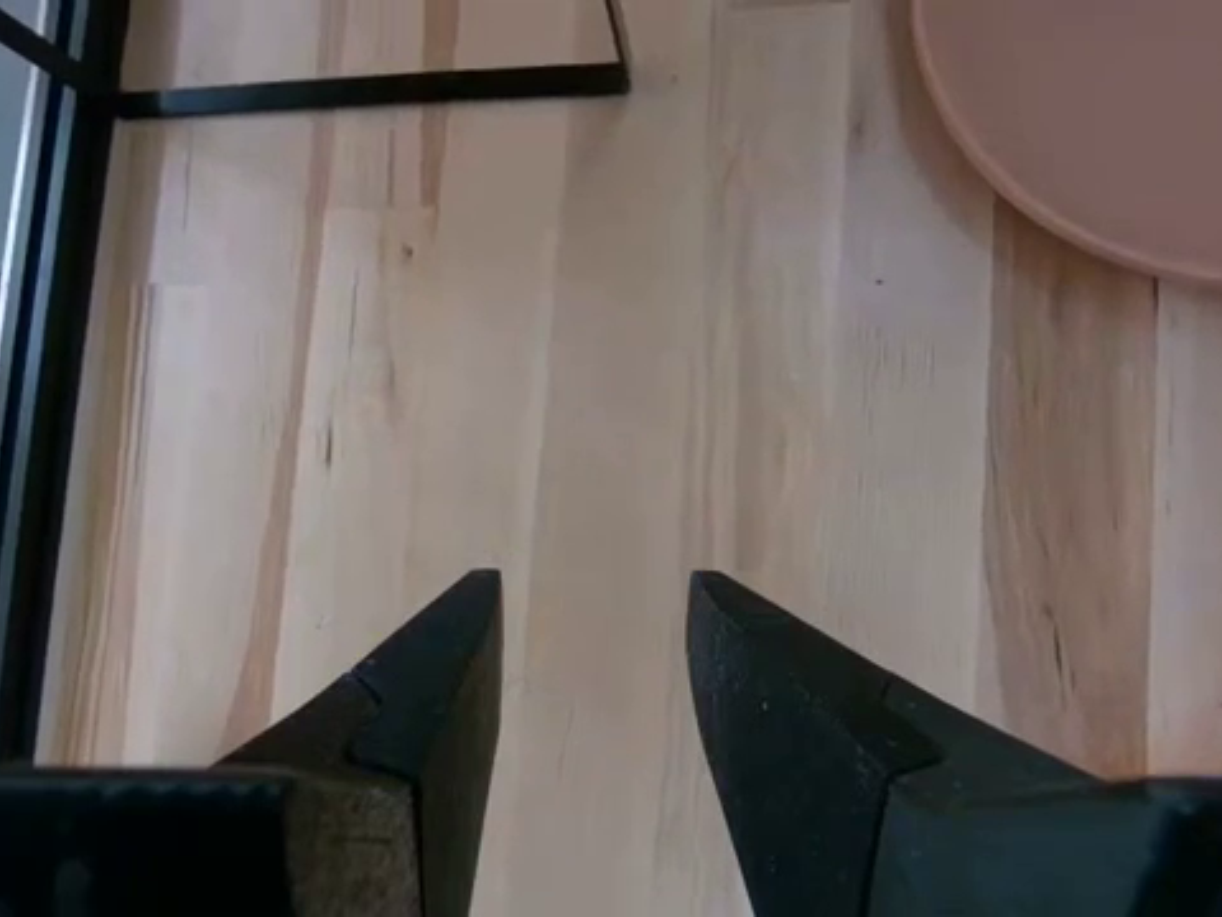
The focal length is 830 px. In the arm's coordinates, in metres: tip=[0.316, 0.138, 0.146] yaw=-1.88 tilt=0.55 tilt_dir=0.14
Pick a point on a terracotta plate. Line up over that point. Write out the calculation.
Terracotta plate: at (1139, 110)
Going straight down, the gripper lands at: (695, 594)
Gap right in the image ≈ 0.136 m
Gap up in the image ≈ 0.141 m
Image right, in the arm's axes = (cos(yaw), sin(yaw)) = (cos(-1.88), sin(-1.88)) = (-0.304, -0.953)
Image up, in the arm's axes = (-sin(yaw), cos(yaw)) = (0.953, -0.304)
Move = gap right · image right + gap up · image up = 0.136 · (-0.304, -0.953) + 0.141 · (0.953, -0.304) = (0.093, -0.172) m
Goal = tip + move = (0.316, 0.138) + (0.093, -0.172) = (0.409, -0.034) m
Distance to move = √(0.093² + (-0.172)²) = 0.196 m
Lined up already (within 0.02 m)? 0.196 ≥ 0.02, so no
